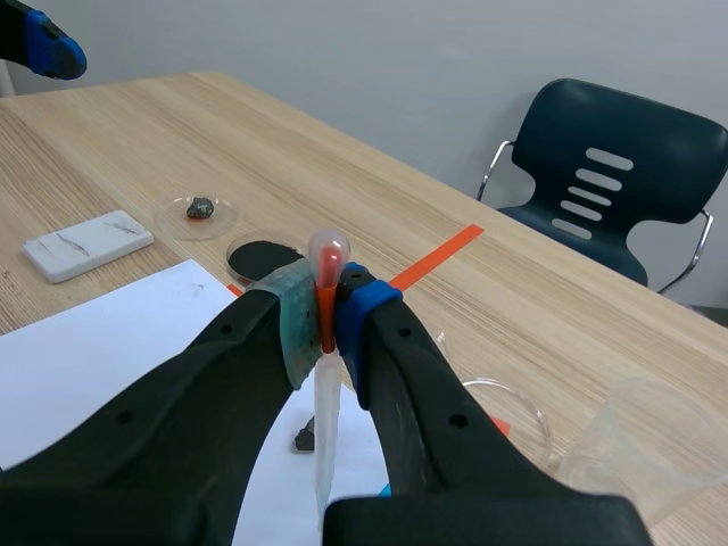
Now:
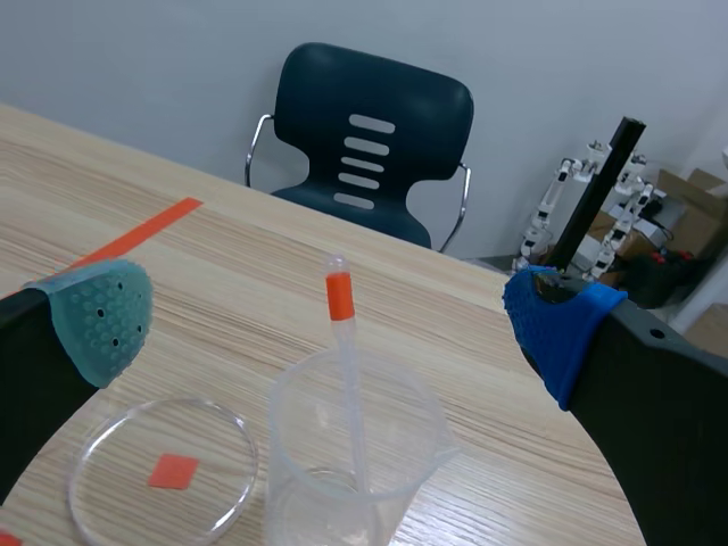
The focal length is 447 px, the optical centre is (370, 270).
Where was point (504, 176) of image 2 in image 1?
out of view
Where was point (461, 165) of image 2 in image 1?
[702, 212]
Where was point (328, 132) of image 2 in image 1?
[562, 162]
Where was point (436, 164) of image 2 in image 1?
[672, 206]
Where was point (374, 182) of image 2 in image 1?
[597, 214]
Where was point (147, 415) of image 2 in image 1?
[475, 388]
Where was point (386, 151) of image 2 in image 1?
[618, 187]
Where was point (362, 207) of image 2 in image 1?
[578, 236]
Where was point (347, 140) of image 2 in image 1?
[579, 171]
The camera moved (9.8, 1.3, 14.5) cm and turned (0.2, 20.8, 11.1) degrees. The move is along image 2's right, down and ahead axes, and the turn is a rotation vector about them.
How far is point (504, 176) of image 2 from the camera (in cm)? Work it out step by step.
Match in image 1: out of view, so can't triangulate
Depth by eye ≈ 157.8 cm
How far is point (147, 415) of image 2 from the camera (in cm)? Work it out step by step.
Match in image 1: (475, 388)
Lens distortion: small
With the camera's turn undone = (475, 388) rotated by (-0.2, -20.8, -11.1) degrees = (332, 380)
Parallax in x = 332 - 147 = 185 px
Pixels from centre = 332 - 370 = -38 px
Depth = (focal length * move right - pixels from centre * move ahead) / parallax = (447 * 9.8 - (-38) * 14.5) / 185 = (4380.6 - (-551)) / 185 = 4931.6 / 185 = 26.7 cm
